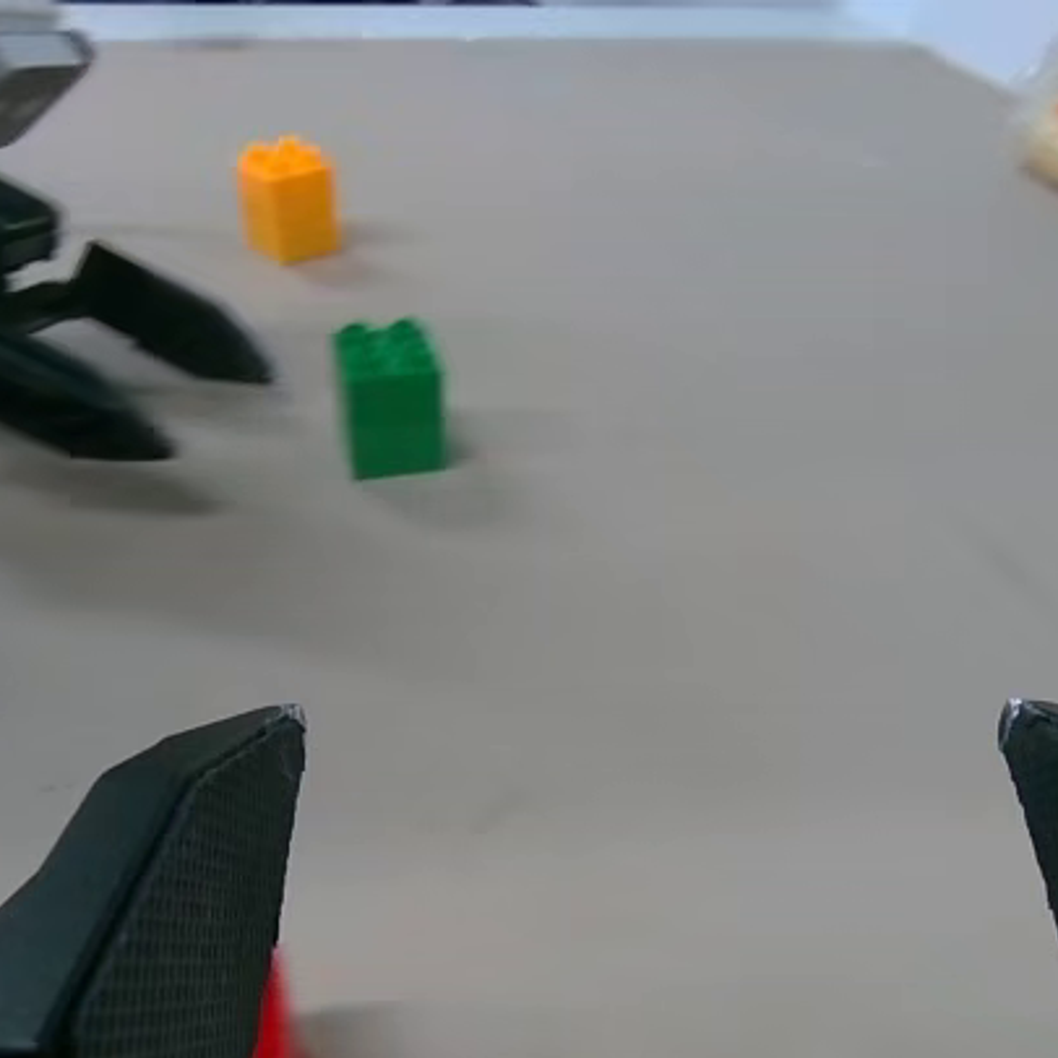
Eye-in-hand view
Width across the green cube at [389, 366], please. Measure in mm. I'd put it at 31 mm.
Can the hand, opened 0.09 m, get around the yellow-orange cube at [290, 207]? yep
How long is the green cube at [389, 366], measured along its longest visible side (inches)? About 1.8 in.
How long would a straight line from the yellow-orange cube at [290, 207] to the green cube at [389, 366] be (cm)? I'd say 16.6 cm.
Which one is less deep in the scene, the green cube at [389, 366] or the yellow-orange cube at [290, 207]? The green cube is nearer.
